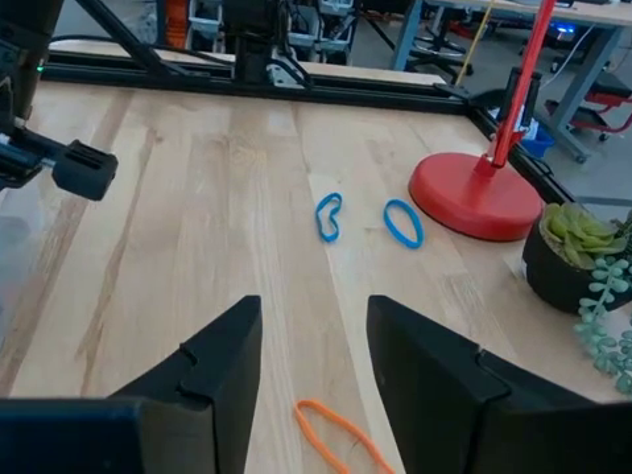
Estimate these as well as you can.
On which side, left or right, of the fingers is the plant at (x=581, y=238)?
Right

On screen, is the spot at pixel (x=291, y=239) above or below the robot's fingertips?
Above

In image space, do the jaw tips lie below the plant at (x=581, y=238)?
Yes

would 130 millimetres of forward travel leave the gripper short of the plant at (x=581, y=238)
Yes

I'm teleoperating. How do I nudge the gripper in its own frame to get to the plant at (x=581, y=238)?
Right: 246 millimetres; down: 67 millimetres; forward: 233 millimetres

